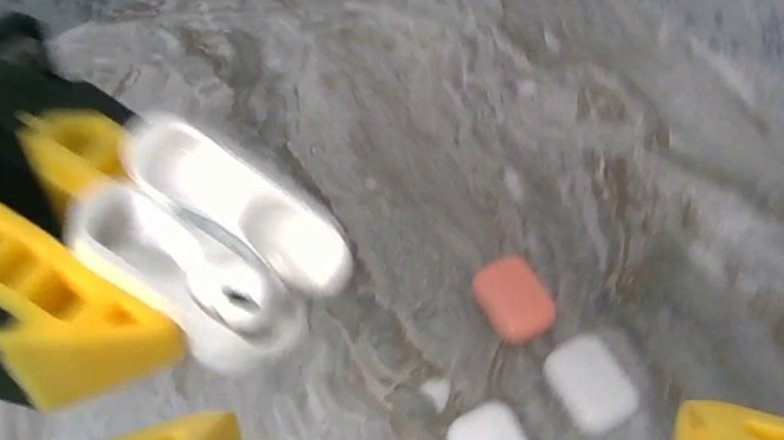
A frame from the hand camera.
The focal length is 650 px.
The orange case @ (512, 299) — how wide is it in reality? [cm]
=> 4.5 centimetres
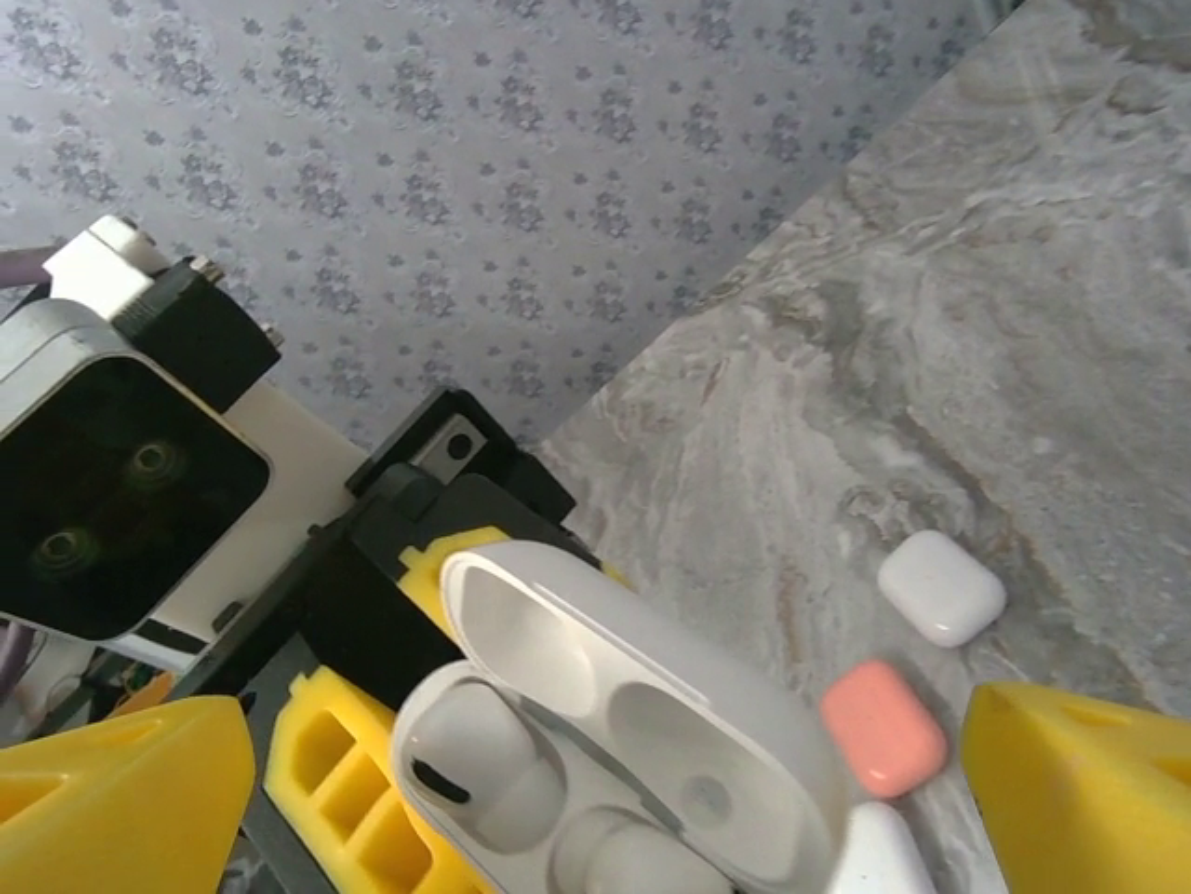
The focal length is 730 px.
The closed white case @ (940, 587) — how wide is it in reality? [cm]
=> 5.7 centimetres
